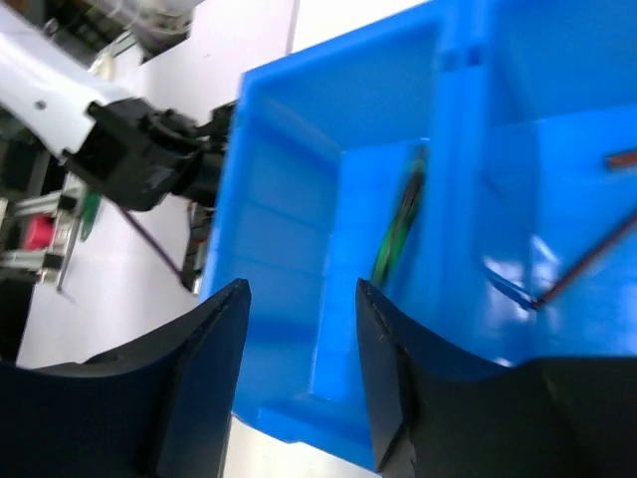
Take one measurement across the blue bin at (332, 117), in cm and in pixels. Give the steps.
Real span ≈ 24.5 cm
Edge pixels: (283, 439), (367, 27)
Span in the image = √((367 − 283)² + (439 − 27)²) = 420 px
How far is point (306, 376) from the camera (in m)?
0.30
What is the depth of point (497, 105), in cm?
16.5
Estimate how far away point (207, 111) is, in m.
0.49
